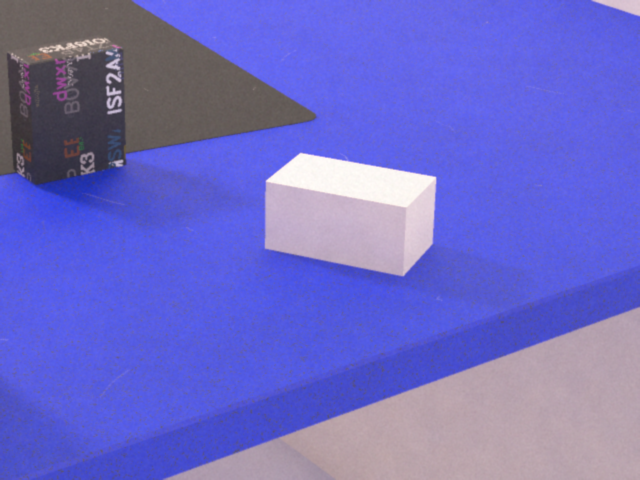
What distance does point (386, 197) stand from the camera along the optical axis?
952 mm

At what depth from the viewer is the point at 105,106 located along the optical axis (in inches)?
42.39

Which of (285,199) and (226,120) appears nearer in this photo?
(285,199)

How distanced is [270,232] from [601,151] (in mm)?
287

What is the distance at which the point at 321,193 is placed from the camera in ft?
3.14

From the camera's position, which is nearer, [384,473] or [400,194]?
[400,194]

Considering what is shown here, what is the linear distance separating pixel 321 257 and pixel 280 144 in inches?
7.55

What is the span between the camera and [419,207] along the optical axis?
0.96 meters

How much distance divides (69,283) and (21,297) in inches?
1.21

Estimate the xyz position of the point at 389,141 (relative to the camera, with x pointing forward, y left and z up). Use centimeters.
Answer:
(115.9, -4.9, 6.9)

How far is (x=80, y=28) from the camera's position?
4.540 feet

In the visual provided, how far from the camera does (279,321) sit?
2.956 feet

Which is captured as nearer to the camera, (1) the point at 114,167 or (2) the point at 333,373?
(2) the point at 333,373

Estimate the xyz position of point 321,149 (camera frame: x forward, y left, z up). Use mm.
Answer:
(1141, -1, 63)

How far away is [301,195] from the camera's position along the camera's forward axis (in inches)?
37.96

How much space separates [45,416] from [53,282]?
151mm

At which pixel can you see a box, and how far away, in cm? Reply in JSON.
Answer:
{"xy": [67, 109], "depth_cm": 106.1}

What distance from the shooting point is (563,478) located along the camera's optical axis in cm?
169.0
